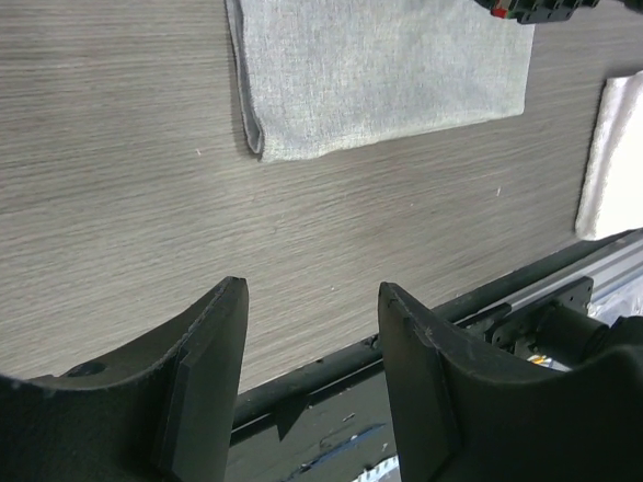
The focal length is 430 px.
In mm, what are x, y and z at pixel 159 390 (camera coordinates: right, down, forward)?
(-25, 23, 67)

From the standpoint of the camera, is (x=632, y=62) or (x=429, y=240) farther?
(x=632, y=62)

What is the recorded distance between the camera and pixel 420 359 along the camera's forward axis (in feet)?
0.295

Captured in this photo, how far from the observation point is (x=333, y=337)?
1.128 feet

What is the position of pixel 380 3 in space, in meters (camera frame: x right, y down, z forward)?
(0.038, -0.152, 0.272)

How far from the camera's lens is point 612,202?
477 millimetres

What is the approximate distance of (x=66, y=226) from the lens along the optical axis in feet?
0.717

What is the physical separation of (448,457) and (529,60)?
38.8cm

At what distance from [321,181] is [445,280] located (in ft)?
0.573

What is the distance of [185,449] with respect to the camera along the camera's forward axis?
0.266ft

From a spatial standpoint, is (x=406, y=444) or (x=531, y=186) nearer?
(x=406, y=444)

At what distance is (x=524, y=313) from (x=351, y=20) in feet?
1.213

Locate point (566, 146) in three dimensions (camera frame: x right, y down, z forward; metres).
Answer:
(0.256, -0.099, 0.444)

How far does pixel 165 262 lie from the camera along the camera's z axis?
0.253m

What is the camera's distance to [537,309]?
0.489m

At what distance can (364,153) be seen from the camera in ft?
1.009

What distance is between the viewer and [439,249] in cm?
38.2

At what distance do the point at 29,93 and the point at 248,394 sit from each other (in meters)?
0.233

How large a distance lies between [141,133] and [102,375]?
0.614 feet

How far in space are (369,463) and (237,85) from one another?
35.8cm

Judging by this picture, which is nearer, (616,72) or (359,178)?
(359,178)

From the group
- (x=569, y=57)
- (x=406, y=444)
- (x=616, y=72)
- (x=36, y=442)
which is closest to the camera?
(x=36, y=442)

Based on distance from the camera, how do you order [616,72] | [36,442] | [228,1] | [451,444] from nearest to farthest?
1. [36,442]
2. [451,444]
3. [228,1]
4. [616,72]
